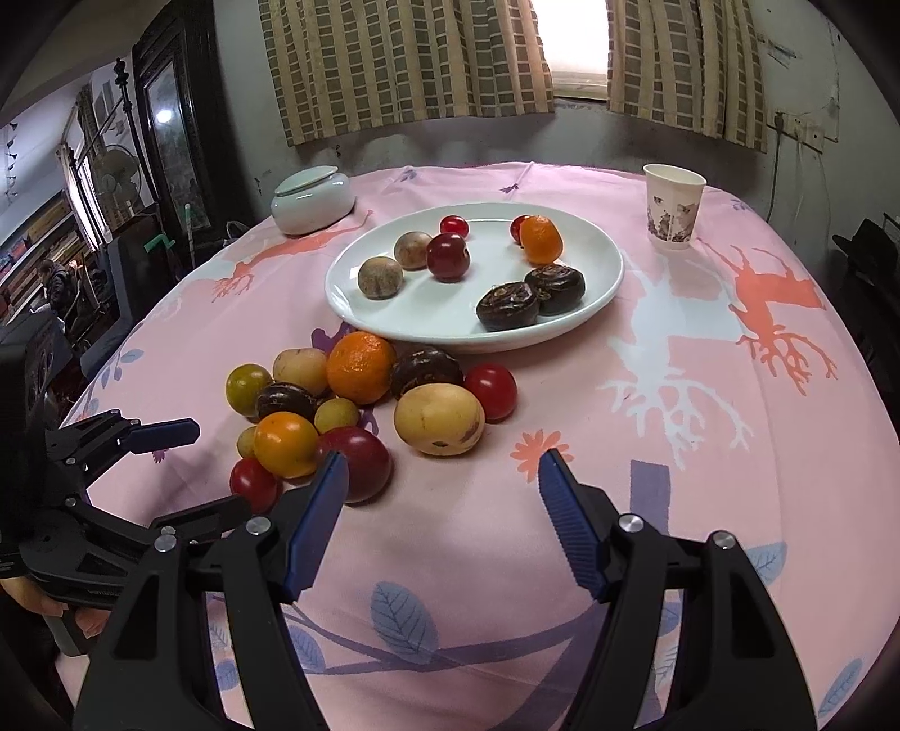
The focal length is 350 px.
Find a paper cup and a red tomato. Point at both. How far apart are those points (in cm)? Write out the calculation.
Paper cup: pixel (673, 189), depth ≈ 25.4 cm
Red tomato: pixel (492, 384), depth ≈ 18.9 cm
Gap across the image ≈ 27.3 cm
Depth gap = 25.4 - 18.9 = 6.5 cm
Distance = √(gap across the image² + depth gap²) = √(27.3² + 6.5²) = 28.1 cm
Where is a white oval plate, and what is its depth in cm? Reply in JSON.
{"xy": [432, 313], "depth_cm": 27.1}
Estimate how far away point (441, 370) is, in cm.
19.0
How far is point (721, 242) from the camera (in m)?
0.30
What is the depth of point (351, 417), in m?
0.20
